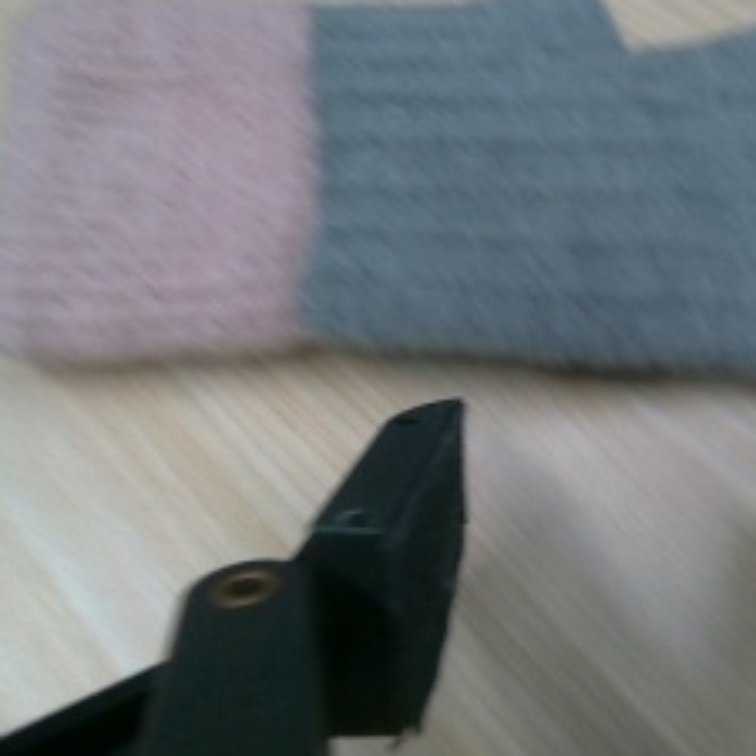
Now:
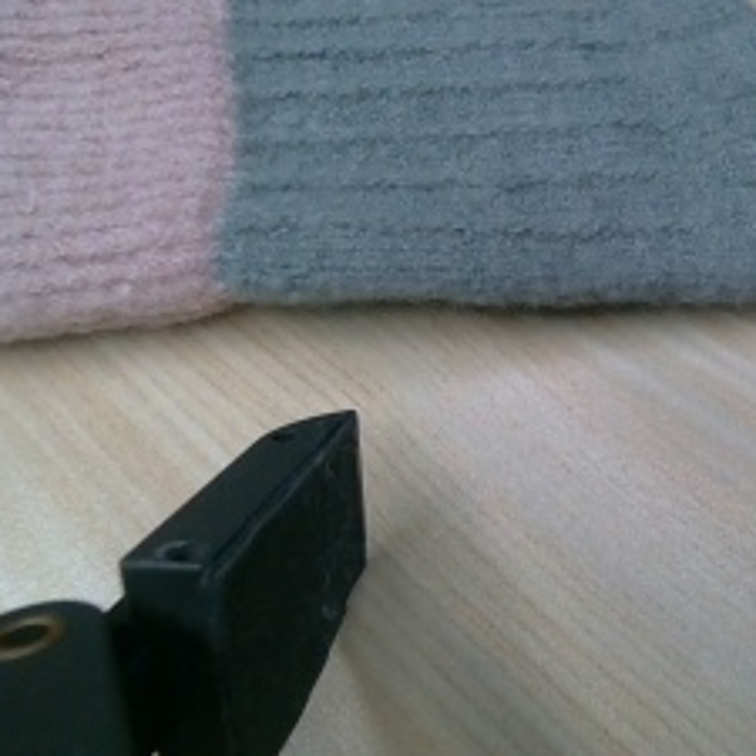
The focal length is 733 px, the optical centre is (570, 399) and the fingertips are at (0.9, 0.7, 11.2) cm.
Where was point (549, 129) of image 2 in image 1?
[616, 192]
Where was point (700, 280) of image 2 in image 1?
[752, 354]
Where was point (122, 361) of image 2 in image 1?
[200, 393]
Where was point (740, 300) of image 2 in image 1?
out of view
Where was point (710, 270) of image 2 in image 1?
out of view
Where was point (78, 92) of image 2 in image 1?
[169, 123]
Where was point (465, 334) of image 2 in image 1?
[528, 391]
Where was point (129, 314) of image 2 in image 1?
[212, 350]
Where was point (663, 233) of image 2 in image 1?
[720, 306]
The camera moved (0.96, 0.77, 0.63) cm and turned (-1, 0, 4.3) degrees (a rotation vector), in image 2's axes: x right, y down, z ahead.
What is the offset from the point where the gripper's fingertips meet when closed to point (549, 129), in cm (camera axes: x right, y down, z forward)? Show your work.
Match in image 1: (616, 192)
Lens distortion: small
Corrected for the turn = (616, 192) rotated by (1, 0, -4.3) degrees = (600, 175)
Parallax in x = 600 - 549 = 51 px
Pixels from centre = 600 - 570 = 30 px
Depth = (focal length · move right - pixels from centre · move ahead) / parallax = (733 · 0.96 - 30 · 0.63) / 51 = (703.68 - 18.9) / 51 = 684.78 / 51 = 13.4 cm
Right of the camera = (x - centre x) · depth / focal length = (549 - 570) · 13.4 / 733 = -0.4 cm
Down from the camera = (y - centre y) · depth / focal length = (129 - 399) · 13.4 / 733 = -4.9 cm
From the fingertips = (right, down, depth) - fingertips = (-0.4, -4.9, 13.4) - (0.9, 0.7, 11.2) = (-1.3, -5.6, 2.2) cm
Between the fingers? no
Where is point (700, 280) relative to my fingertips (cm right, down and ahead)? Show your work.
Match in image 1: (752, 354)
Lens distortion: small
Corrected for the turn = (752, 354) rotated by (1, 0, -4.3) degrees = (748, 328)
Parallax in x = 748 - 700 = 48 px
Pixels from centre = 748 - 570 = 178 px
Depth = (focal length · move right - pixels from centre · move ahead) / parallax = (733 · 0.96 - 178 · 0.63) / 48 = (703.68 - 112.14) / 48 = 591.54 / 48 = 12.3 cm
Right of the camera = (x - centre x) · depth / focal length = (700 - 570) · 12.3 / 733 = 2.2 cm
Down from the camera = (y - centre y) · depth / focal length = (280 - 399) · 12.3 / 733 = -2.0 cm
From the fingertips = (right, down, depth) - fingertips = (2.2, -2.0, 12.3) - (0.9, 0.7, 11.2) = (1.3, -2.7, 1.1) cm
Between the fingers? no
